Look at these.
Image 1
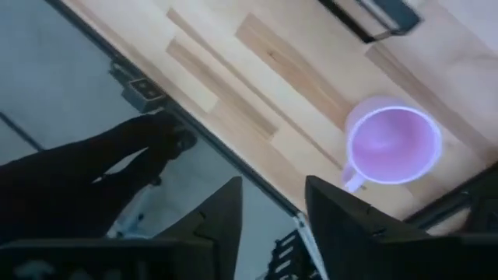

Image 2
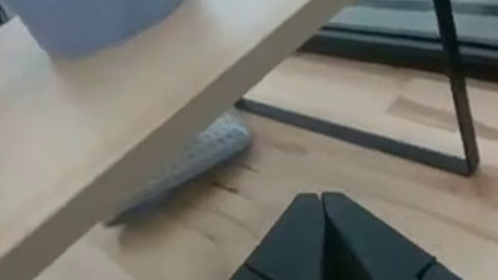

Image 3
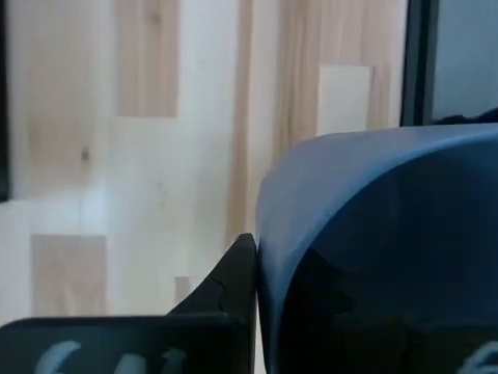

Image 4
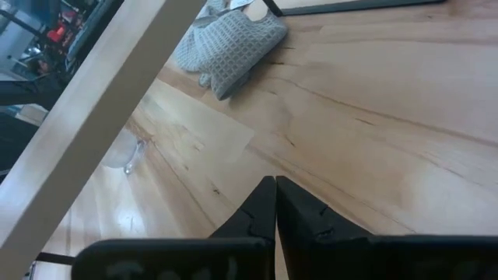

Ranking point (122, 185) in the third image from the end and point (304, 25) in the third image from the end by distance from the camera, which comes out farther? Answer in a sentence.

Of point (122, 185) in the third image from the end and point (304, 25) in the third image from the end, the one sitting further away is point (304, 25) in the third image from the end.

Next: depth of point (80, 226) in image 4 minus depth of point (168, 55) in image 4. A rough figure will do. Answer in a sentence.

The camera's distance to point (80, 226) in image 4 is greater than its distance to point (168, 55) in image 4 by 386 millimetres.

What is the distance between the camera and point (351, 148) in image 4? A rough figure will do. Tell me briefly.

Point (351, 148) in image 4 is at a depth of 178 millimetres.

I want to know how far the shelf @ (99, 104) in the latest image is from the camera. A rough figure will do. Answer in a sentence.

The camera is separated from the shelf @ (99, 104) in the latest image by 90 millimetres.

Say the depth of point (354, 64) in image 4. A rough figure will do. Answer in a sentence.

Along the camera's viewing axis, point (354, 64) in image 4 is 211 millimetres out.

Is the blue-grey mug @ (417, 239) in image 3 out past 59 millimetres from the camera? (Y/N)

Y

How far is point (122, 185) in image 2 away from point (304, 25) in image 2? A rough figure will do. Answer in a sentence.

The vector from point (122, 185) in image 2 to point (304, 25) in image 2 has a length of 85 millimetres.

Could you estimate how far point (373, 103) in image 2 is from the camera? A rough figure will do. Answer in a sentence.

Point (373, 103) in image 2 has a depth from the camera of 386 millimetres.

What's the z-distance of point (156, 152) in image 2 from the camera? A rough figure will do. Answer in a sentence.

The camera sees point (156, 152) in image 2 at a depth of 167 millimetres.

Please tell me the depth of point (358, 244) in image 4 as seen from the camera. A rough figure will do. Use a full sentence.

The camera's distance to point (358, 244) in image 4 comes out to 41 millimetres.

